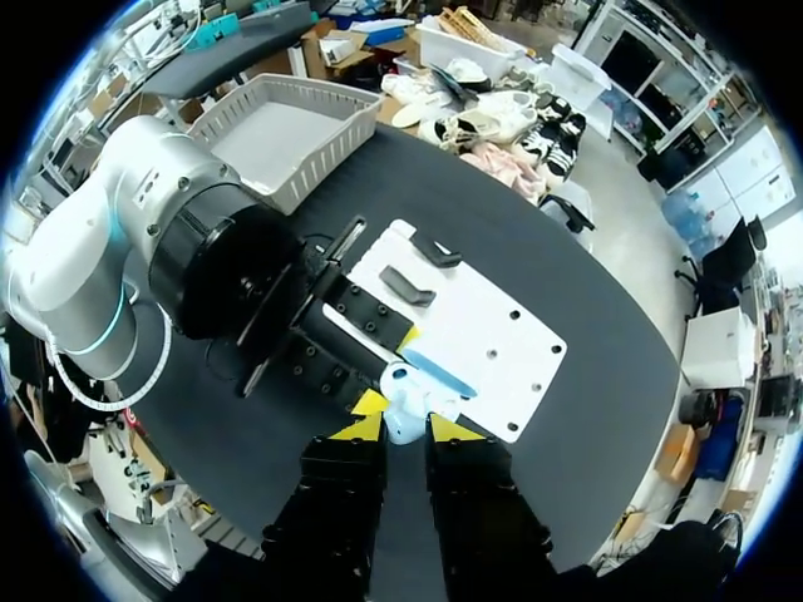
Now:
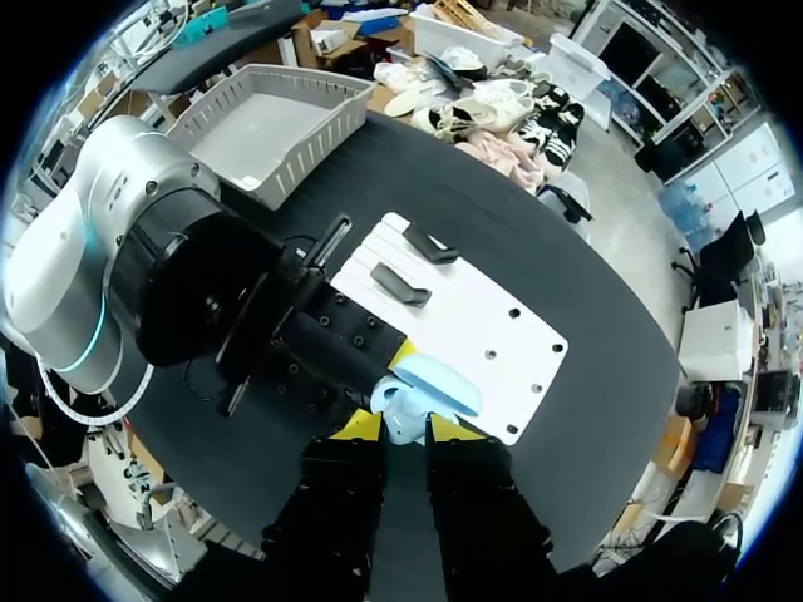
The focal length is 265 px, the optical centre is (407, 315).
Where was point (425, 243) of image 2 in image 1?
[431, 249]
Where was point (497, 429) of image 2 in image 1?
[498, 427]
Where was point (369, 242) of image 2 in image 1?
[377, 247]
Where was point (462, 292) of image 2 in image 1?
[465, 294]
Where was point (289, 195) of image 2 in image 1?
[302, 201]
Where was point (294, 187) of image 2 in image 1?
[307, 194]
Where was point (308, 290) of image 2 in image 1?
[327, 280]
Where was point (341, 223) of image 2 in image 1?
[357, 224]
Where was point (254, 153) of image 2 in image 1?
[268, 160]
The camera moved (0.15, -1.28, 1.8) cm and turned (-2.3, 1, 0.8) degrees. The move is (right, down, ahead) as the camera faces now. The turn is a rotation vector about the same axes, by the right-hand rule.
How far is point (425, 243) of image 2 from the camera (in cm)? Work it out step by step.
In image 1: (431, 249)
Lens distortion: small
Without the rotation = (431, 249) rotated by (2.3, -1, -0.8) degrees = (426, 237)
Disparity in y = 237 - 243 = -6 px, too small to triangulate
Depth by eye ≈ 29.2 cm
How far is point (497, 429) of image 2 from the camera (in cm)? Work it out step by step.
In image 1: (498, 427)
Lens distortion: too large to triangulate
Depth by eye ≈ 28.9 cm
